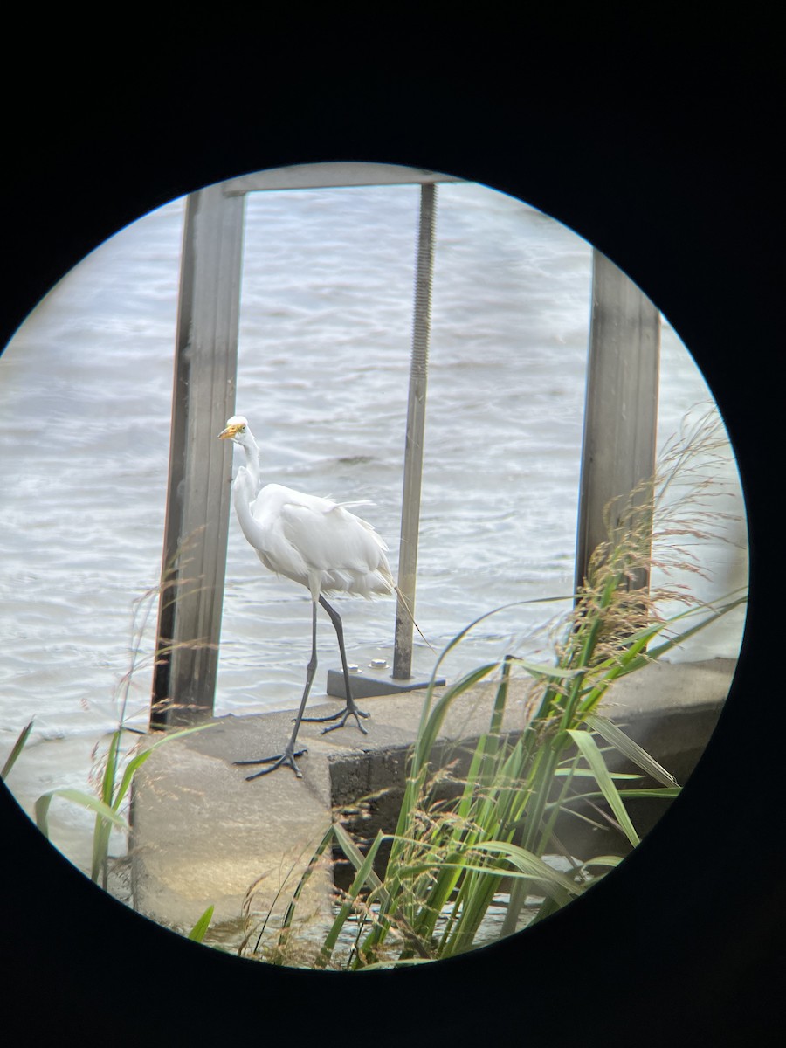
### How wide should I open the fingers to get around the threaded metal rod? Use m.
0.05 m

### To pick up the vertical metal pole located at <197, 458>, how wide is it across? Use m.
0.16 m

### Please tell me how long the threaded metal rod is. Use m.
1.35 m

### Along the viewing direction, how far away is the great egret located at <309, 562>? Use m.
4.06 m

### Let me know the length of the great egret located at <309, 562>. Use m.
0.89 m

